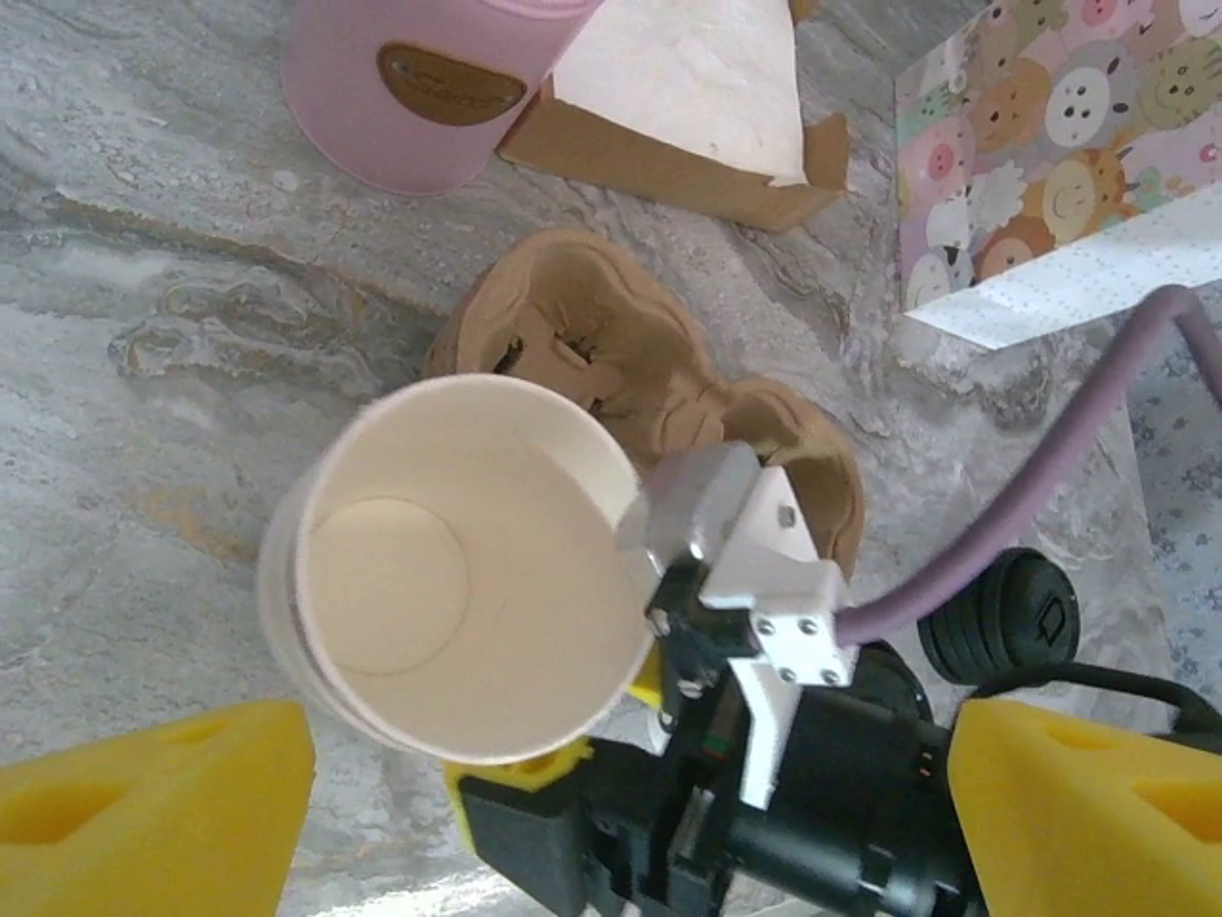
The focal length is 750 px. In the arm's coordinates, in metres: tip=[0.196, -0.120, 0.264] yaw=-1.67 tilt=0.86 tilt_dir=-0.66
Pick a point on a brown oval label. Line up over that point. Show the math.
Brown oval label: at (447, 90)
Going straight down, the gripper lands at: (303, 678)
Offset right in the image ≈ 0.017 m
Offset up in the image ≈ 0.223 m
Image right, in the arm's axes = (cos(yaw), sin(yaw)) = (cos(-1.67), sin(-1.67)) = (-0.099, -0.995)
Image up, in the arm's axes = (-sin(yaw), cos(yaw)) = (0.995, -0.099)
Move = offset right × image right + offset up × image up = 0.017 × (-0.099, -0.995) + 0.223 × (0.995, -0.099) = (0.220, -0.039) m
Goal = tip + move = (0.196, -0.120) + (0.220, -0.039) = (0.416, -0.159) m
Distance to move = √(0.220² + (-0.039)²) = 0.223 m
Already lined up (within 0.02 m)? 0.223 ≥ 0.02, so no
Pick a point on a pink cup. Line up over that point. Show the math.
Pink cup: at (405, 90)
Going straight down, the gripper lands at: (303, 678)
Offset right in the image ≈ 0.004 m
Offset up in the image ≈ 0.224 m
Image right, in the arm's axes = (cos(yaw), sin(yaw)) = (cos(-1.67), sin(-1.67)) = (-0.099, -0.995)
Image up, in the arm's axes = (-sin(yaw), cos(yaw)) = (0.995, -0.099)
Move = offset right × image right + offset up × image up = 0.004 × (-0.099, -0.995) + 0.224 × (0.995, -0.099) = (0.222, -0.026) m
Goal = tip + move = (0.196, -0.120) + (0.222, -0.026) = (0.418, -0.146) m
Distance to move = √(0.222² + (-0.026)²) = 0.224 m
Already lined up (within 0.02 m)? 0.224 ≥ 0.02, so no
